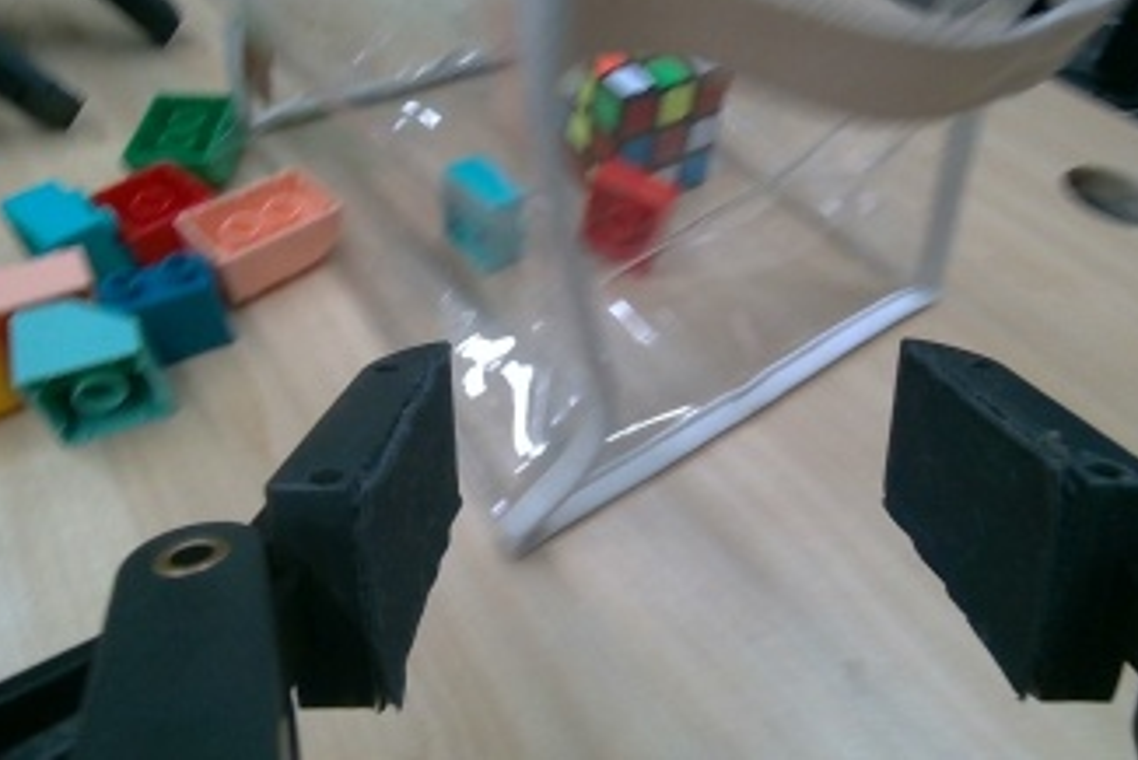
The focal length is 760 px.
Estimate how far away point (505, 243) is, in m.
0.290
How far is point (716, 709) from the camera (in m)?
0.196
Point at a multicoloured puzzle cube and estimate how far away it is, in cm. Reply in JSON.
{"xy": [649, 113], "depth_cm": 29.8}
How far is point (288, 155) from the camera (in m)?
0.333
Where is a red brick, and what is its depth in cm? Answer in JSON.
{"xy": [628, 204], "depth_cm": 28.9}
